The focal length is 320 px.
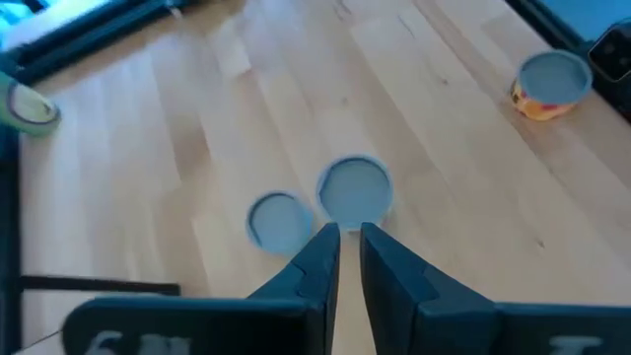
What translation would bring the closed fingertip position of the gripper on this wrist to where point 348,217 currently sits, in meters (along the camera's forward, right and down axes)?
(0.158, 0.015, 0.011)

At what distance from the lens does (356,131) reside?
38.4 cm

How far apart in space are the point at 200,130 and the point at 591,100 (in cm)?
46.4

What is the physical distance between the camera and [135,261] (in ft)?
1.27

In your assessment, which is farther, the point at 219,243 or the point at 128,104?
the point at 128,104

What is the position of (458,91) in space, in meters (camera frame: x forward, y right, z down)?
(0.374, 0.165, -0.106)

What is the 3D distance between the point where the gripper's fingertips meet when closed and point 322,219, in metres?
0.25

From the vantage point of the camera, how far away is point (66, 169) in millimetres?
462

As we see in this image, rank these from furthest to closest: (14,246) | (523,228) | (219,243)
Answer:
(14,246)
(219,243)
(523,228)

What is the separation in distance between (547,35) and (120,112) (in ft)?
1.91

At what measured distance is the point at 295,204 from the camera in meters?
0.34

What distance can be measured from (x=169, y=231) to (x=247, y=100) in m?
0.20

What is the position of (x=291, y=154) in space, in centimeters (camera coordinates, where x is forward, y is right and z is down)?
(39.2, -3.3, -3.3)

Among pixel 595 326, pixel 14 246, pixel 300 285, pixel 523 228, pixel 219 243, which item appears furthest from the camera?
pixel 14 246

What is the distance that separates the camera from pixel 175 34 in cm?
51.8

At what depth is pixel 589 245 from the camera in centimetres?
29.2

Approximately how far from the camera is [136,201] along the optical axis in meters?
0.42

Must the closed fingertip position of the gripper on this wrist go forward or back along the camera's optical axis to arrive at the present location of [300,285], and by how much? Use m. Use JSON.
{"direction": "back", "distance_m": 0.047}

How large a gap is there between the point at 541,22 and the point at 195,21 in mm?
492

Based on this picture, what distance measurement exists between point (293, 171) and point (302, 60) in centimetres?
16.5

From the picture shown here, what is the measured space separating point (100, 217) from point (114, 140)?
116 mm

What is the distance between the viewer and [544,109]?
12.76 inches

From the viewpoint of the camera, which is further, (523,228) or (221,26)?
(221,26)

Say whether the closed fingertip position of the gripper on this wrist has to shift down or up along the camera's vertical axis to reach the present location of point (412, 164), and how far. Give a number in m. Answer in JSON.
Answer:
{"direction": "up", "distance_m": 0.038}

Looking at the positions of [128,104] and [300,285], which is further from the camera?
[128,104]

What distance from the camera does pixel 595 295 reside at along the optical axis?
10.96 inches

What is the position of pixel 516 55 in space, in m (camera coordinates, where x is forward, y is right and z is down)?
(0.375, 0.234, -0.149)
